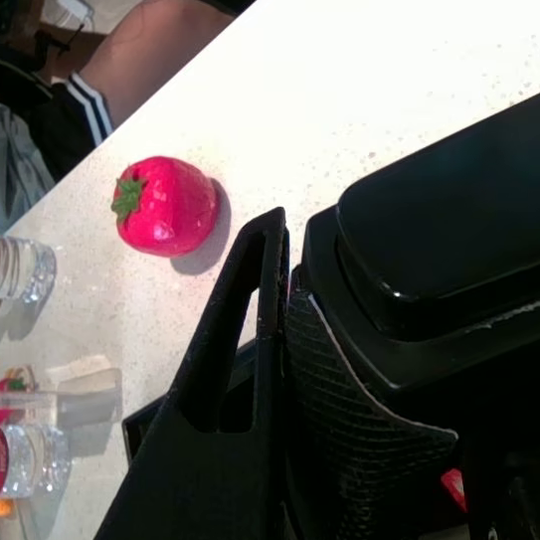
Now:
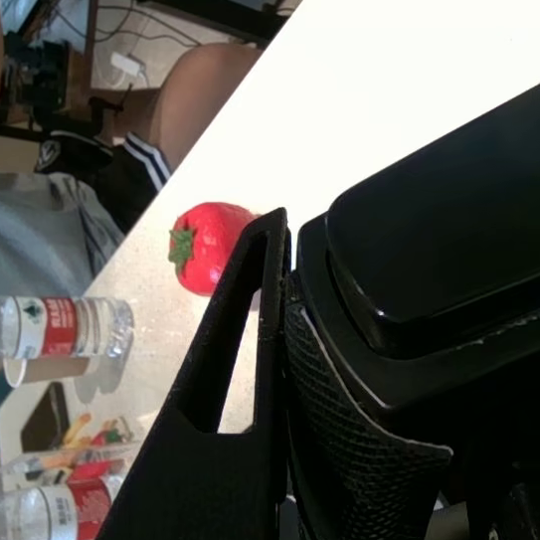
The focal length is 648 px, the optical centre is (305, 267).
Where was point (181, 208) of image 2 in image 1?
[131, 158]
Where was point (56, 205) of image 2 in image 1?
out of view
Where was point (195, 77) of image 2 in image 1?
[152, 30]
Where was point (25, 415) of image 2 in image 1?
out of view
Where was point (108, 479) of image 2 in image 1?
[7, 429]
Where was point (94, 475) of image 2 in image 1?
out of view
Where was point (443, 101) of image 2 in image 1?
[419, 95]
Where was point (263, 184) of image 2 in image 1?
[218, 148]
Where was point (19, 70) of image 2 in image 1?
out of view
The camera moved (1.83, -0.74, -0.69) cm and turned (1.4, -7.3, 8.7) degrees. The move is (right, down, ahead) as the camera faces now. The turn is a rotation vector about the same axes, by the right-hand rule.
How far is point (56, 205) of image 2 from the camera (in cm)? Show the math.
In image 1: out of view, so can't triangulate
Depth ≈ 108.3 cm
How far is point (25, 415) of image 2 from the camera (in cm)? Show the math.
In image 1: out of view, so can't triangulate
Depth ≈ 97.6 cm
